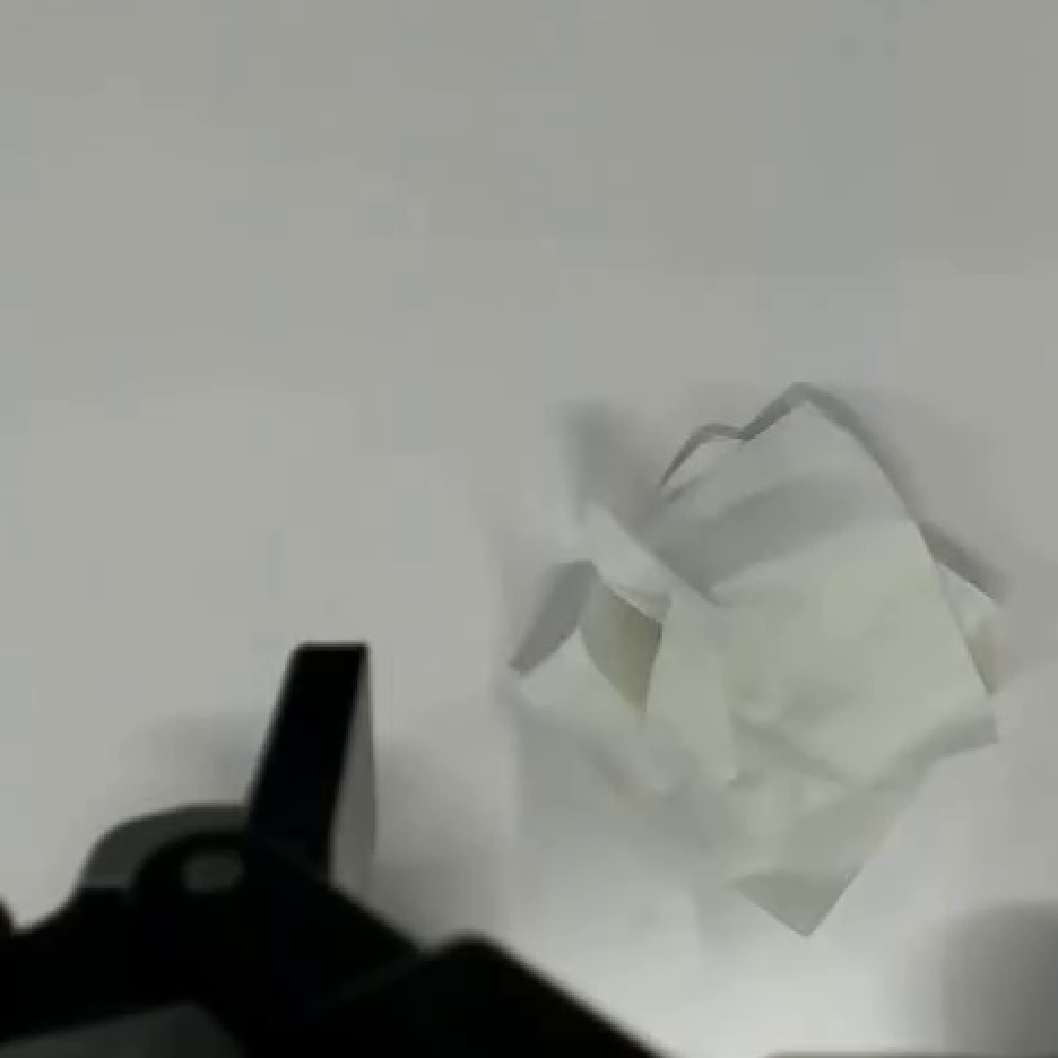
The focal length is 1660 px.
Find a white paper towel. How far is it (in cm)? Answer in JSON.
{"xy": [758, 679], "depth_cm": 50.7}
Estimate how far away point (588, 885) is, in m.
0.531
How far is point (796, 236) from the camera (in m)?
0.486
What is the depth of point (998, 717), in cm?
51.7
